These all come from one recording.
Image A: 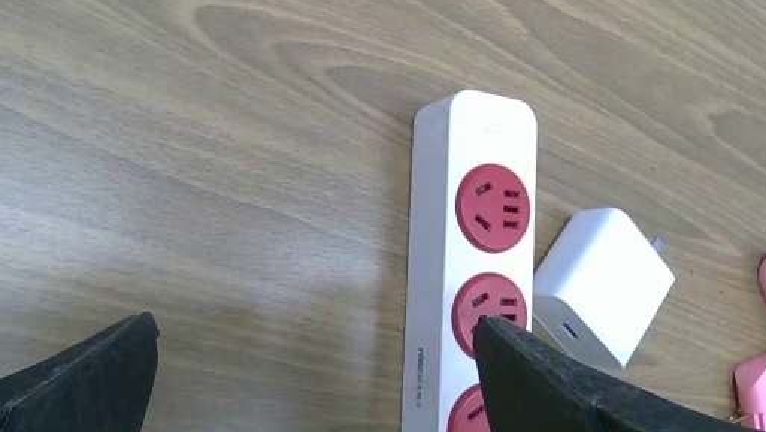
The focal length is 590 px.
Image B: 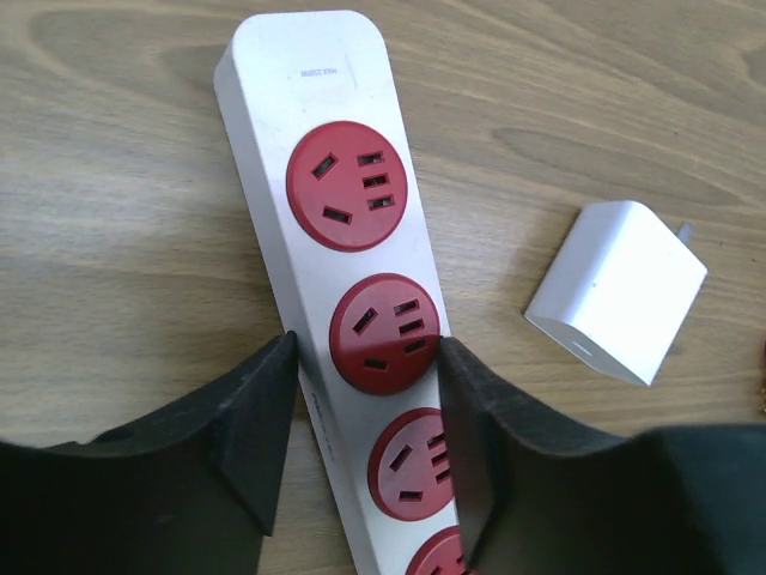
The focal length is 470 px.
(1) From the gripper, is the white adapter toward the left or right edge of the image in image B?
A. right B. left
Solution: A. right
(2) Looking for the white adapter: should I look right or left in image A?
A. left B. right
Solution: B. right
